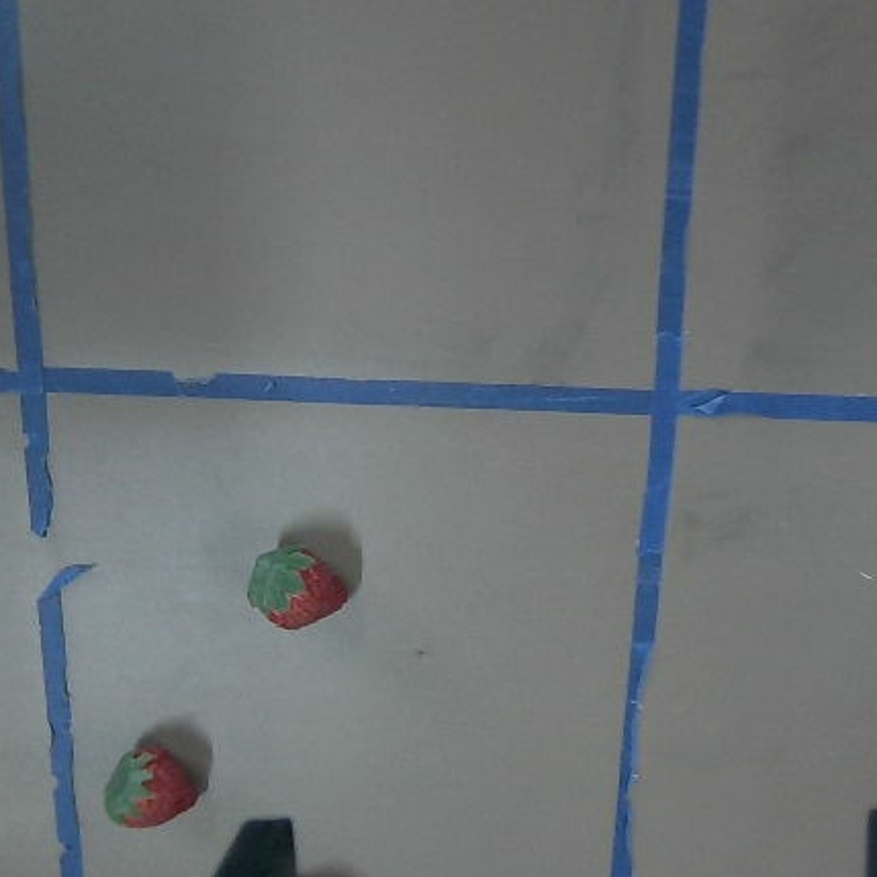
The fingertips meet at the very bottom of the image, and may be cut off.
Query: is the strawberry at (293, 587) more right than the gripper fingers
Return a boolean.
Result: false
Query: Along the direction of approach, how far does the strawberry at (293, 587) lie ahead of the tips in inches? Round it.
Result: 8
